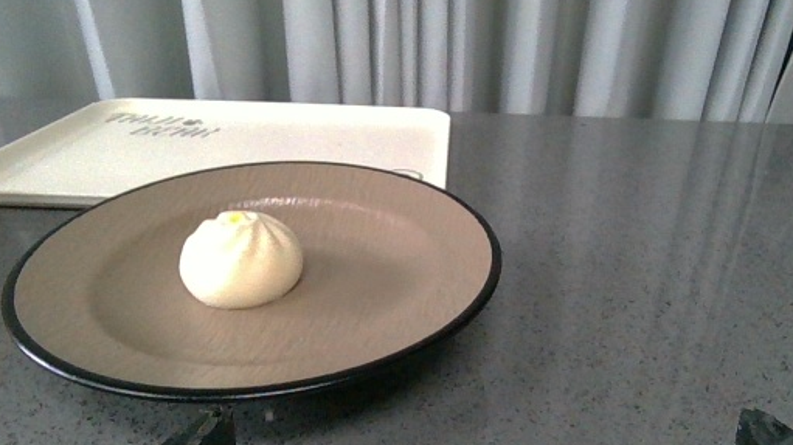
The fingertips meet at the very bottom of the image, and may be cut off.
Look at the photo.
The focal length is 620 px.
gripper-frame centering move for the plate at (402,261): left: 2.0 centimetres / down: 8.7 centimetres
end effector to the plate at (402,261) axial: 22.5 centimetres
